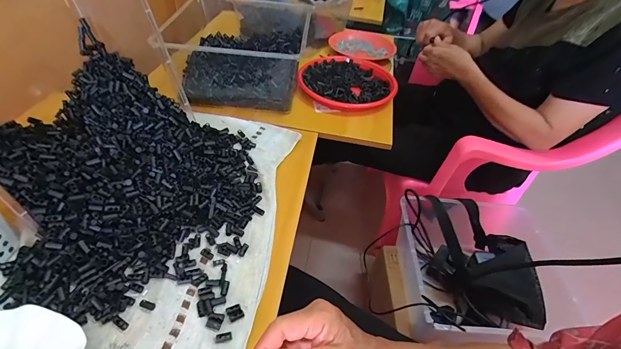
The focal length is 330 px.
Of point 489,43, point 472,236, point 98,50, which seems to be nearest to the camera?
point 98,50

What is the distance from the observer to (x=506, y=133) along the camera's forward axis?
2.485ft

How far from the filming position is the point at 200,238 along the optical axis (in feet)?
1.563

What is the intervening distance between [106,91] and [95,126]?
0.202ft

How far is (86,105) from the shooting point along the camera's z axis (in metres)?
0.534

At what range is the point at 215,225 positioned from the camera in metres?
0.489

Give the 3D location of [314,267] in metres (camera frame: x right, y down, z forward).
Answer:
(0.011, 0.282, 0.990)

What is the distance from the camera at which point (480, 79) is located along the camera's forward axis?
2.305ft

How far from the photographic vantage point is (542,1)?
2.379 feet

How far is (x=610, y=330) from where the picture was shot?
29.5 cm

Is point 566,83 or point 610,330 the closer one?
point 610,330

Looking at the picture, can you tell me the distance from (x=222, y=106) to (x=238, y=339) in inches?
19.03

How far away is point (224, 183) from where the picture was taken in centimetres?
54.3

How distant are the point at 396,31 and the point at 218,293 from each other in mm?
1742

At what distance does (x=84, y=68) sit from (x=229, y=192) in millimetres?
321

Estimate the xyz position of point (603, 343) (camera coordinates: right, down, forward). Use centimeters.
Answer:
(26.2, 15.1, 29.1)

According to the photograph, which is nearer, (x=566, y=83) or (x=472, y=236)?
(x=566, y=83)

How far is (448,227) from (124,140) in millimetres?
690

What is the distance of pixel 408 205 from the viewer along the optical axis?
0.748 metres

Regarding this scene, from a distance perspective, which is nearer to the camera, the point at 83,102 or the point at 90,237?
the point at 90,237

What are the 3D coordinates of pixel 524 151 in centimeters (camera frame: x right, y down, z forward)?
(46.6, -5.0, 70.9)

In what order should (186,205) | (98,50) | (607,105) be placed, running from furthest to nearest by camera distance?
1. (607,105)
2. (98,50)
3. (186,205)

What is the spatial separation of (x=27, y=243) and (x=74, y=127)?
0.639 ft
